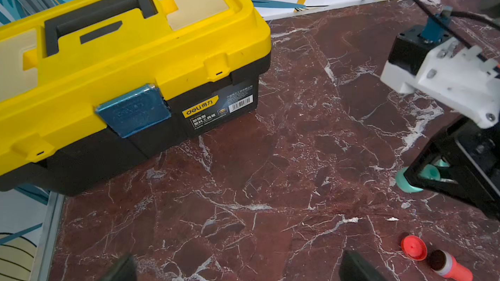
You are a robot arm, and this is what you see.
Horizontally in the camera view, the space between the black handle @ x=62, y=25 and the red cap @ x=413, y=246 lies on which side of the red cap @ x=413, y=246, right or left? left
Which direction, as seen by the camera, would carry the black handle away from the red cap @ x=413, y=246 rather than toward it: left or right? left
